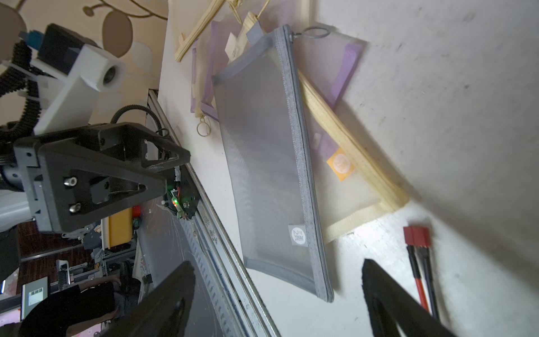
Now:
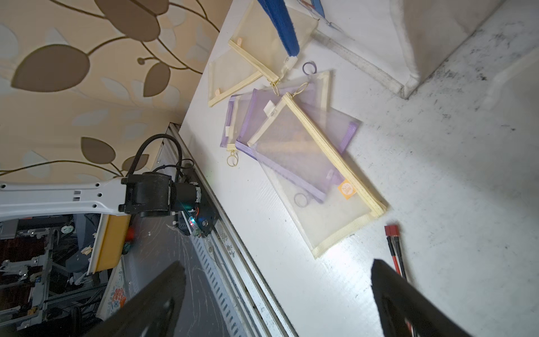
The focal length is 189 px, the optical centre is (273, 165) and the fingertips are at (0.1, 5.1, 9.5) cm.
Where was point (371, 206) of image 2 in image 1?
[380, 192]
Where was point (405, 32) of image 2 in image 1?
out of view
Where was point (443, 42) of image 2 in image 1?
out of view
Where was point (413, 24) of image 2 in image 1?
out of view
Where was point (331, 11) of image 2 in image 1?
out of view
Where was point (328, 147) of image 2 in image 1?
[311, 95]
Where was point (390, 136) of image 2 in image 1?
[422, 60]
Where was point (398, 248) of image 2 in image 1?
[426, 267]
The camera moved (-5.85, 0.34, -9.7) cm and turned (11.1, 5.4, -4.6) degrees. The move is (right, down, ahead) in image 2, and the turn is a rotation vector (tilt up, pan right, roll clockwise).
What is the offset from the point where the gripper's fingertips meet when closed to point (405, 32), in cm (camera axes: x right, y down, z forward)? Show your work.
Match in image 1: out of view, so can't triangulate
Depth by eye ≈ 15.0 cm
Right of the camera ≈ 10.5 cm
Down from the camera ≈ -9.9 cm
Offset = (right, down, depth) - fingertips = (10.5, -9.9, 15.0) - (0.1, 5.1, 9.5) = (10.4, -15.0, 5.5) cm
Is that point where the fingertips would close? no
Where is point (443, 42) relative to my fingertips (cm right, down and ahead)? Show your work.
Match in image 1: out of view, so can't triangulate
Depth by eye ≈ 18.9 cm
Right of the camera ≈ 17.1 cm
Down from the camera ≈ -11.5 cm
Offset = (right, down, depth) - fingertips = (17.1, -11.5, 18.9) - (0.1, 5.1, 9.5) = (17.0, -16.6, 9.4) cm
Is that point where the fingertips would close? no
